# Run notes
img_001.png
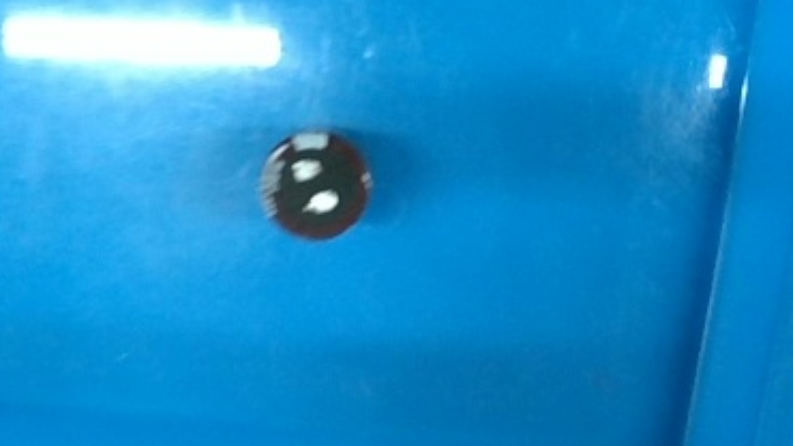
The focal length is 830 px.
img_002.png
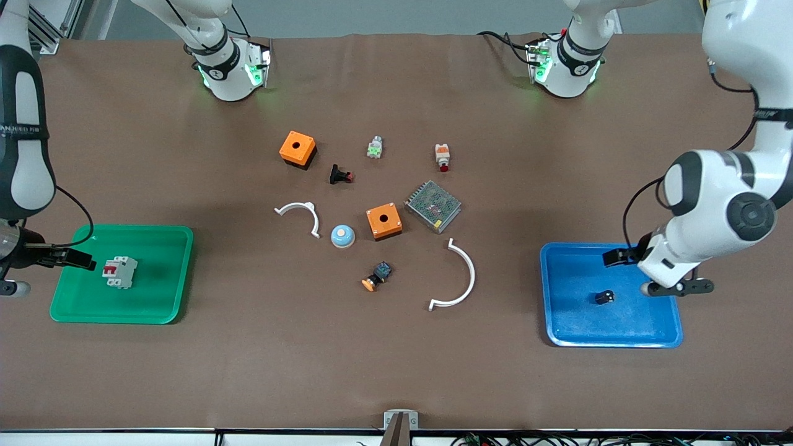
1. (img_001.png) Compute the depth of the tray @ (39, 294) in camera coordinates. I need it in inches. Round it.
11 inches
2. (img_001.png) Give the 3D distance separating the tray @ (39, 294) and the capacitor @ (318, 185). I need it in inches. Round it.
5 inches
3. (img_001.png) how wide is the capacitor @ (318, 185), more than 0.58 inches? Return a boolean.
true
